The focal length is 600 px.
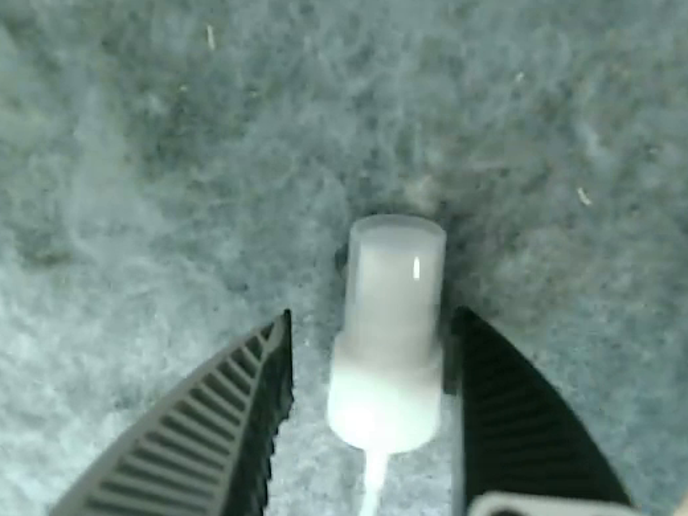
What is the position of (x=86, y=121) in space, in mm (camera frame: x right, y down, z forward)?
(-50, -26, 117)

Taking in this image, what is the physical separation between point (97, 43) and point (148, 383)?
7.4cm

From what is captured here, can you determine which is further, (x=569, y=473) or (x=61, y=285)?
(x=61, y=285)

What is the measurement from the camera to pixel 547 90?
0.359 feet

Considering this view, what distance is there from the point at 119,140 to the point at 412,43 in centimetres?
5.9

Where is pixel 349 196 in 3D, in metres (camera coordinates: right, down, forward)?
(0.001, -0.012, 0.120)

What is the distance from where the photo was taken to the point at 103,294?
0.132 metres

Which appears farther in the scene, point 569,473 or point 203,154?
point 203,154

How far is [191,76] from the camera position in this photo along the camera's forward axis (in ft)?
0.370

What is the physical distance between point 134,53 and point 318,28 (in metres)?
0.034

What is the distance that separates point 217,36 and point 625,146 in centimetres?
7.8

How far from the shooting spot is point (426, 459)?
0.467 ft

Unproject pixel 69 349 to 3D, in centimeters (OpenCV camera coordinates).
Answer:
(-6.3, 2.1, 13.7)

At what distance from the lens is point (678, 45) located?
0.105m

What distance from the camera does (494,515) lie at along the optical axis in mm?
75

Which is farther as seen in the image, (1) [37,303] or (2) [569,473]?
(1) [37,303]

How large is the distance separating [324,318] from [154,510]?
5.7cm

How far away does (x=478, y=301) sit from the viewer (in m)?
0.126

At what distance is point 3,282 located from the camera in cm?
13.2

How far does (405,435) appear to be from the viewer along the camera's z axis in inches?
4.78

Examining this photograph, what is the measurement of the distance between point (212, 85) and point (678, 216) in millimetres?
93
